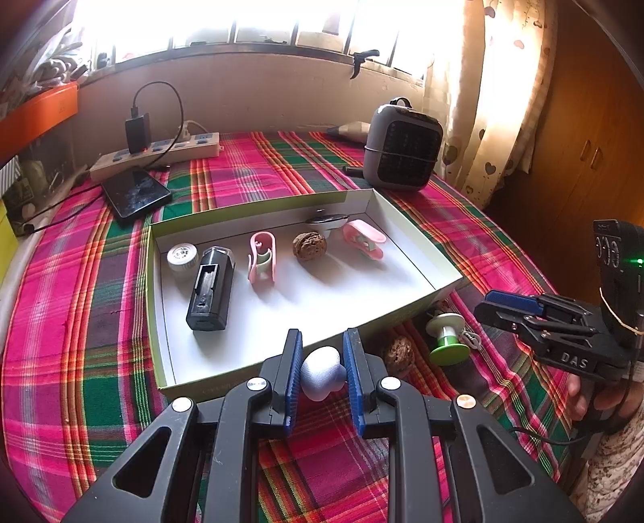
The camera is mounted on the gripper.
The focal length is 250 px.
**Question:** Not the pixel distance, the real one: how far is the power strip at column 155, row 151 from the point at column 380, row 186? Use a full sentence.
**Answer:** Measured point to point, the power strip at column 155, row 151 and the point at column 380, row 186 are 14.9 inches apart.

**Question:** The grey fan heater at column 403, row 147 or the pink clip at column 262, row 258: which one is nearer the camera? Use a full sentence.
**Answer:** Between the grey fan heater at column 403, row 147 and the pink clip at column 262, row 258, the one more in the foreground is the pink clip.

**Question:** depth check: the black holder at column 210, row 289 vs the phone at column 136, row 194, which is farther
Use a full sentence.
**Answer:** In this photo, of the black holder at column 210, row 289 and the phone at column 136, row 194, the more distant one is the phone.

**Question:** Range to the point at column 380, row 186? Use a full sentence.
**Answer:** The depth of the point at column 380, row 186 is 13.9 inches.

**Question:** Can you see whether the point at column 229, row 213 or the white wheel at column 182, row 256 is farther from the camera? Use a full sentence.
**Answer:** Looking at the point at column 229, row 213 and the white wheel at column 182, row 256, the one further back is the point at column 229, row 213.

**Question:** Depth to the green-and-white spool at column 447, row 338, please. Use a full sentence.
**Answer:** The camera sees the green-and-white spool at column 447, row 338 at a depth of 6.3 inches.

